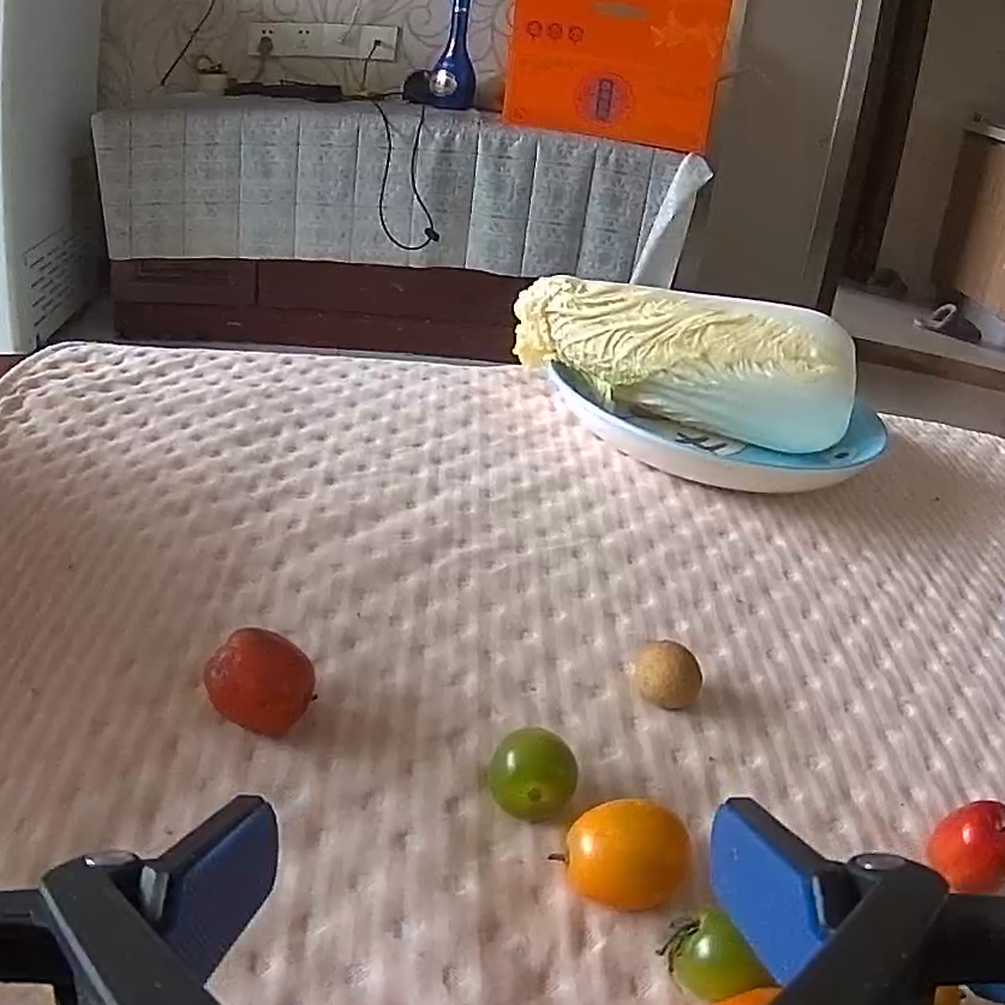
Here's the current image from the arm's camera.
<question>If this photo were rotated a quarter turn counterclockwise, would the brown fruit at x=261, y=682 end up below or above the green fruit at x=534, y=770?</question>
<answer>Below</answer>
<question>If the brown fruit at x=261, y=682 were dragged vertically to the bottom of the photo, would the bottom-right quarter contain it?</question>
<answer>No</answer>
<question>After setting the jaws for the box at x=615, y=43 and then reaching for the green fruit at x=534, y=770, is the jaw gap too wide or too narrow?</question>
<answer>Too wide</answer>
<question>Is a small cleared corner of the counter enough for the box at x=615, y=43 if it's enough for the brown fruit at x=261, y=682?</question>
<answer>No</answer>
